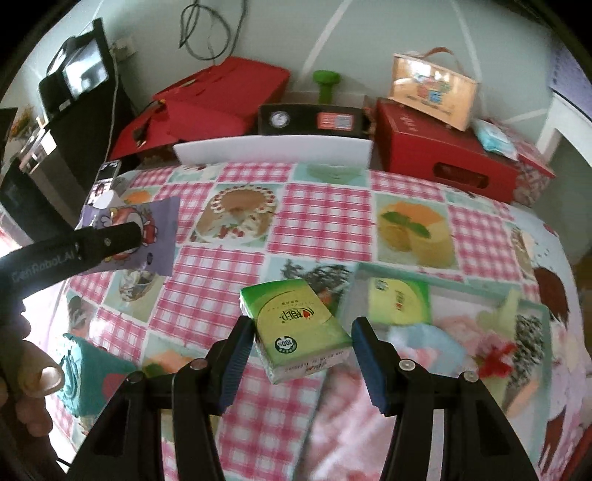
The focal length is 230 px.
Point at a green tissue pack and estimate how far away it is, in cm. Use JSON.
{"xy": [300, 339], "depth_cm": 11.0}
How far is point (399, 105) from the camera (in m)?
0.420
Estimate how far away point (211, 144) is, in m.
0.377
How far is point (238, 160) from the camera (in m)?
0.395
